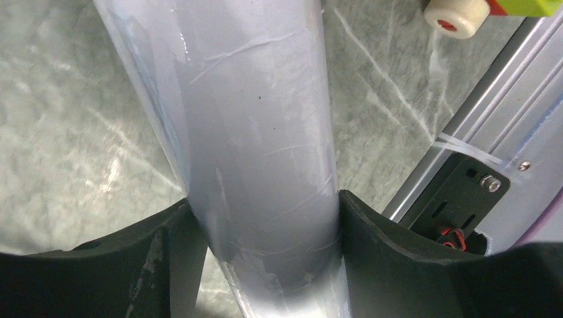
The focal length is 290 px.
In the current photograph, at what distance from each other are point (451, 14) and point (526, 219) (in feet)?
0.79

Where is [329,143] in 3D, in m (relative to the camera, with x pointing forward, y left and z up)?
(0.108, -0.016, 0.005)

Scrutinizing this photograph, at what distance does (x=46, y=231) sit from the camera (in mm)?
149

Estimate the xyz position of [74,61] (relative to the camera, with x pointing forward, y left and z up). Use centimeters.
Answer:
(11.9, 8.9, 4.0)

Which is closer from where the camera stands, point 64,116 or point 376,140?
point 64,116

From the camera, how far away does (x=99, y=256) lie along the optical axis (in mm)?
60

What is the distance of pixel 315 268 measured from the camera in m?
0.12

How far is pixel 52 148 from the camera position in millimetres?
132

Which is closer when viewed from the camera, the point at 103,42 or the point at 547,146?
the point at 103,42

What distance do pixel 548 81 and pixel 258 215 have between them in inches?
8.93

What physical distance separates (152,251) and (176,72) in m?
0.05

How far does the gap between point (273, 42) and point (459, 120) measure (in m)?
0.17

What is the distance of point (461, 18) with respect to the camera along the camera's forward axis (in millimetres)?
132

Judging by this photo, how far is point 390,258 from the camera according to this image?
7.2 cm

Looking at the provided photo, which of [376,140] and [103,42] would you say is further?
[376,140]

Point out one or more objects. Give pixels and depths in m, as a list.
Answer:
- tube (259, 112): 0.085 m

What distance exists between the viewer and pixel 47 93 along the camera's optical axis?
121 mm

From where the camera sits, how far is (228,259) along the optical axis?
0.11 m
